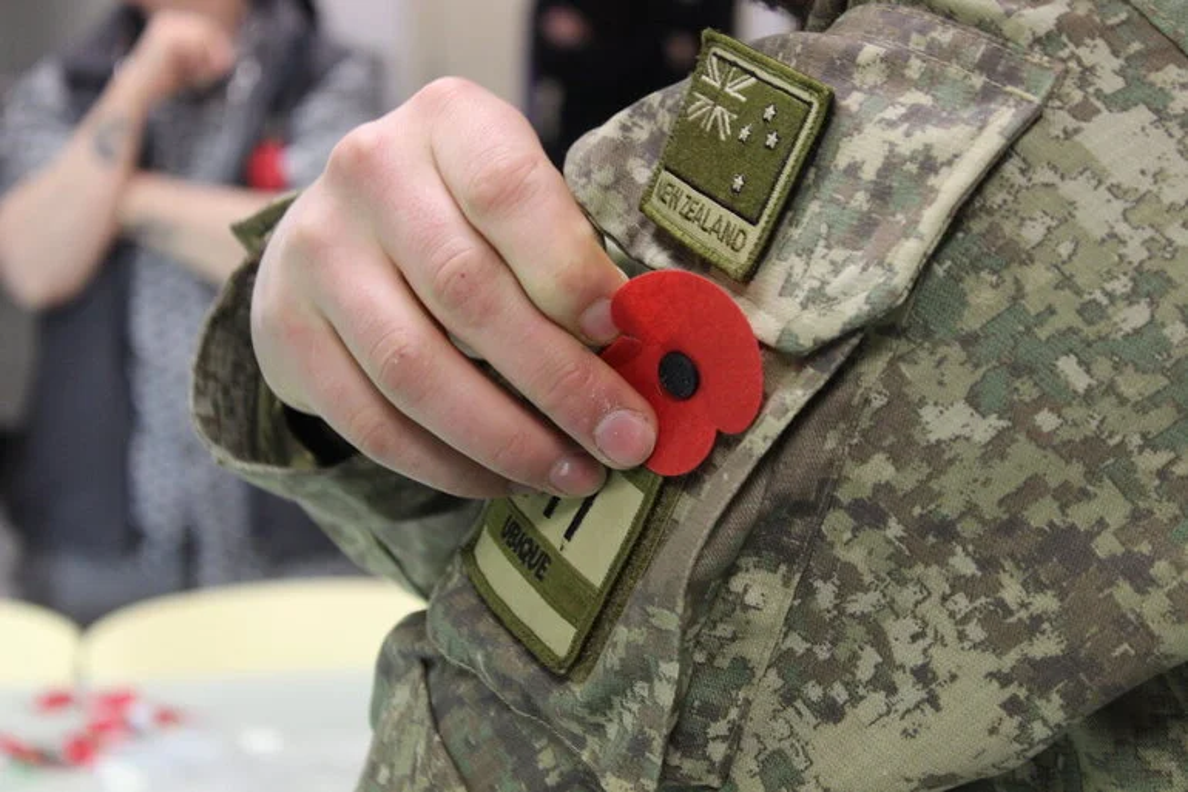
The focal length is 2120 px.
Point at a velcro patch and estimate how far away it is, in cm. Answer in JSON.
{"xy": [736, 152], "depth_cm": 74.8}
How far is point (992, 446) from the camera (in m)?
0.714
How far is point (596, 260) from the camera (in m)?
0.775
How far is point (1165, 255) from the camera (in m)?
0.695
